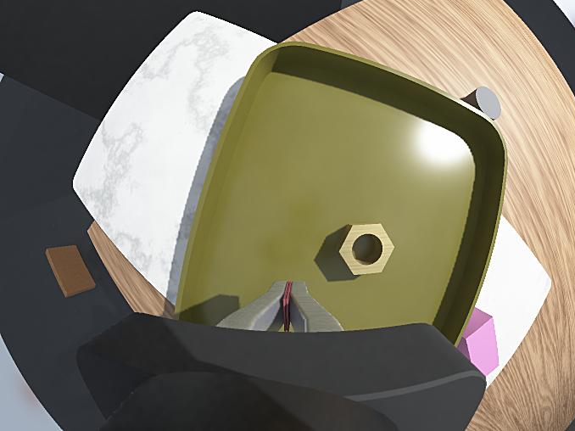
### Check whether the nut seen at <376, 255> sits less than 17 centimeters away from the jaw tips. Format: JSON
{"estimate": true}

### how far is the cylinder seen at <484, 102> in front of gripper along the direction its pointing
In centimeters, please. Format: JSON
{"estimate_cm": 4.6}

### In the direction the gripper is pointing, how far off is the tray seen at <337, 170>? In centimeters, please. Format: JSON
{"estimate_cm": 6.3}

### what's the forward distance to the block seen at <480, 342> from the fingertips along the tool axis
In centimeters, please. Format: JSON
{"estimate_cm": 2.7}

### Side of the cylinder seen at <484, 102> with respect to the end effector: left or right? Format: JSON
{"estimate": "right"}

